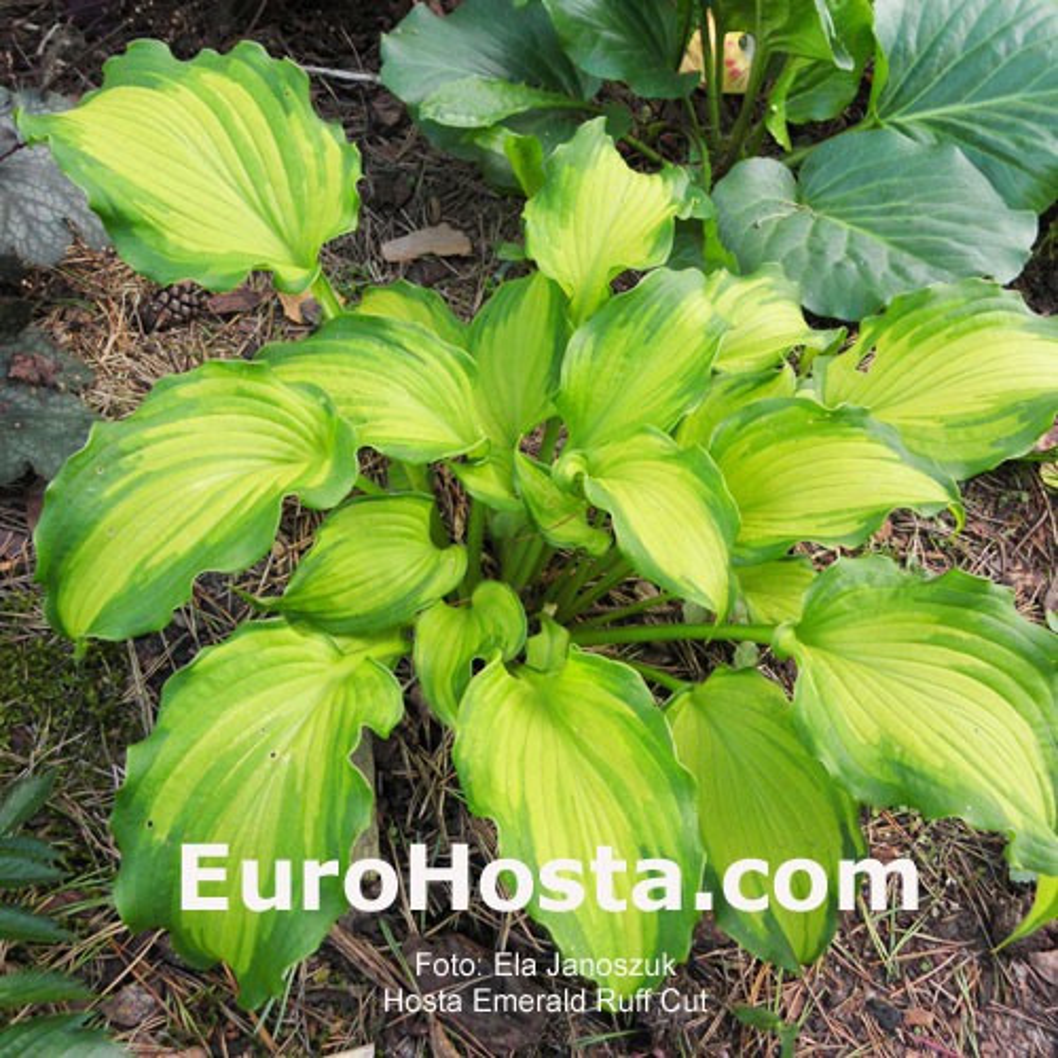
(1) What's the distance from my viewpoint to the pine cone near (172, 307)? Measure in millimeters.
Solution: Approx. 968 mm.
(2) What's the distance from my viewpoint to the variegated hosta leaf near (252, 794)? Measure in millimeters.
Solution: Approx. 737 mm.
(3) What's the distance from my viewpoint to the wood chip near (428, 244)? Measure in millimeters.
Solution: Approx. 1023 mm.
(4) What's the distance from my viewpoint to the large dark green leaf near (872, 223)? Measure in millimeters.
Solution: Approx. 966 mm.
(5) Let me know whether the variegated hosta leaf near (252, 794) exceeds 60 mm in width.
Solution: Yes.
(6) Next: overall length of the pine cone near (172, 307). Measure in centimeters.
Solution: Approx. 4.1 cm.
